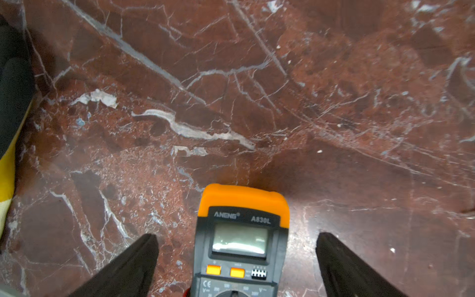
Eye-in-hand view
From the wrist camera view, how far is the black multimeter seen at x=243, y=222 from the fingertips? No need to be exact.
1 inch
